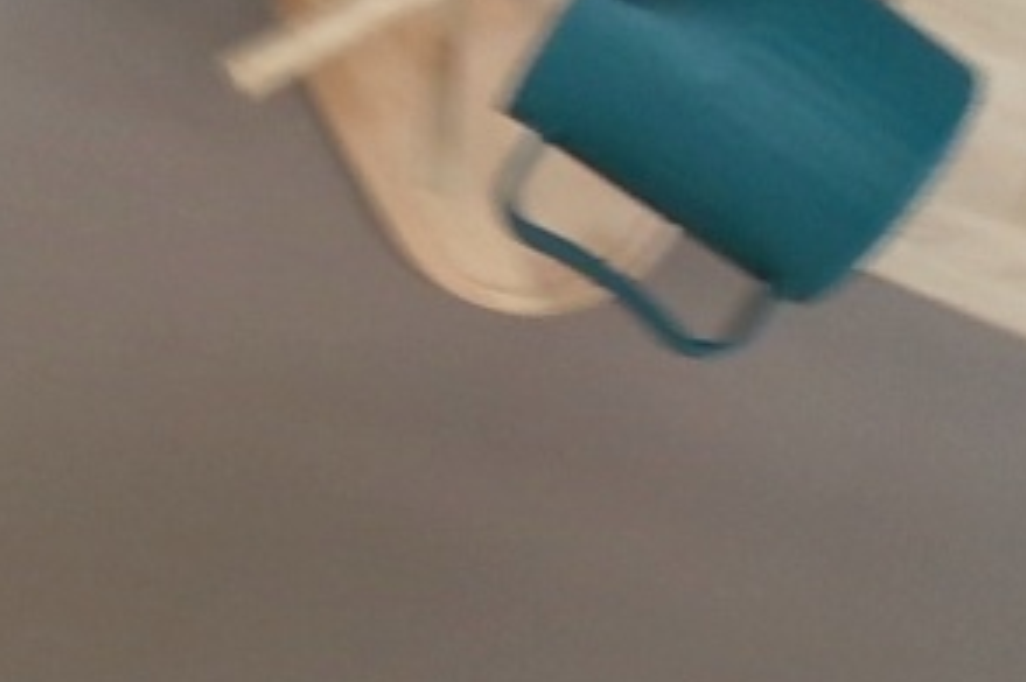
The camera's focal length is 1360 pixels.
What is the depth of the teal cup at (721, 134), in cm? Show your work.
Real size ≈ 9.5 cm
Endpoints: (560, 14), (871, 247)
Size in pixels = √((871 - 560)² + (247 - 14)²) = 389 px
Distance from the camera = focal length × real size / size in pixels = 1360 × 9.5 / 389 = 33.2 cm
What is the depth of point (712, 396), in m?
0.622
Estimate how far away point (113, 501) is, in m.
0.588
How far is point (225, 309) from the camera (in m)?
0.574
